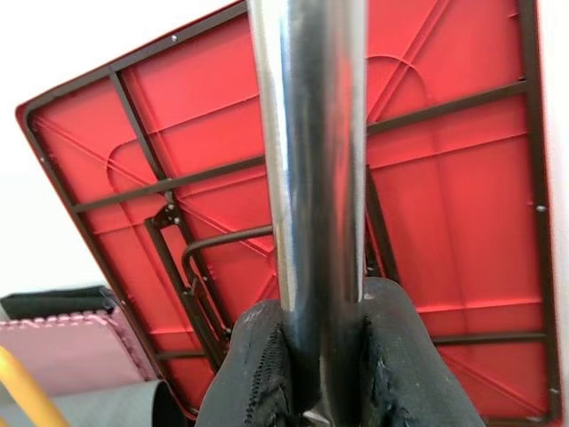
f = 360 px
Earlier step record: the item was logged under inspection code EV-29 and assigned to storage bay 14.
1. Is point [316, 408] at less than 0.04 m from the camera? (Y/N)
N
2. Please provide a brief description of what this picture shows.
A gripper with dark fingers holds a shiny metal object in front of a red panel with a dark metal frame resembling the underside of a folding table, with pink, grey, black and yellow items at the lower left.
3. Estimate how far from the lens the pole at [312, 178] is. Use m.
0.088 m
4. How much further away from here is point [479, 278] than point [385, 90] (m)?
0.117 m
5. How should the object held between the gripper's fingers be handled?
It should be held firmly and steadily, as its smooth surface may slip.
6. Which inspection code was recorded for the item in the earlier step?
Inspection code EV-29
7. Has point [70, 136] got more than 2 m of space between it and the camera? (Y/N)
N
